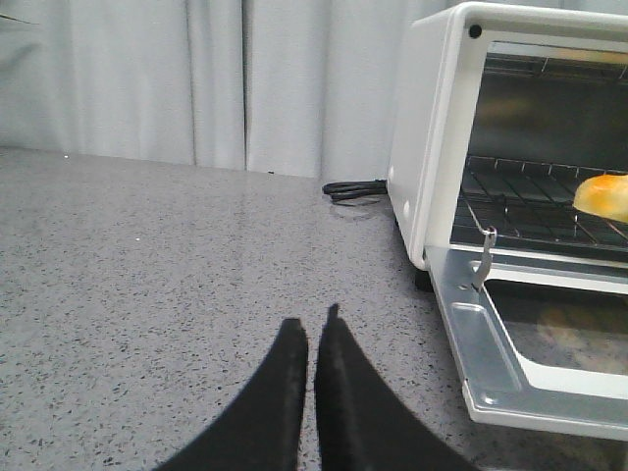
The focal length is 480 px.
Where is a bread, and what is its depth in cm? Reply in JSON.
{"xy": [602, 193], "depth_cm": 31.8}
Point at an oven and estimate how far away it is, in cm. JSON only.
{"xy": [513, 92], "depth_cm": 49.9}
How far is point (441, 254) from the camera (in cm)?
33.6
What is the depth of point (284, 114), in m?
0.640
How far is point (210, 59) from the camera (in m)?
0.622
